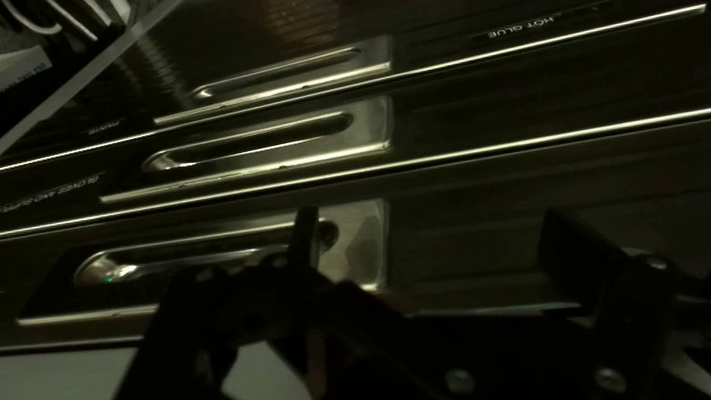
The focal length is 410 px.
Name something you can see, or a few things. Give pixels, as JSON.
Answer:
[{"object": "metal drawer handle", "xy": [366, 245]}]

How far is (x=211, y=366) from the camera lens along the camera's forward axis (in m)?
0.088

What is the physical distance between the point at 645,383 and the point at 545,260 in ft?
0.311

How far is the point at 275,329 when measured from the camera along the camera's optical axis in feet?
0.383

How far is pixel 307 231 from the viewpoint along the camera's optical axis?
0.135m

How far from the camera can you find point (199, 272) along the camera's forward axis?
0.344 ft

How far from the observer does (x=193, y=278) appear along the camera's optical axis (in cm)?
10.5

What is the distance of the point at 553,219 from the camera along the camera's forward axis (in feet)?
0.495

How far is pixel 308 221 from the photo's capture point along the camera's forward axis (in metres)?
0.142

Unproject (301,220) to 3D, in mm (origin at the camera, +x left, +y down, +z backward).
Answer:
(19, 7, -144)

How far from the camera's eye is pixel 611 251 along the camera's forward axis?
12.5 cm

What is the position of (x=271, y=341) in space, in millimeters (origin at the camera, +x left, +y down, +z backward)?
(24, 40, -116)
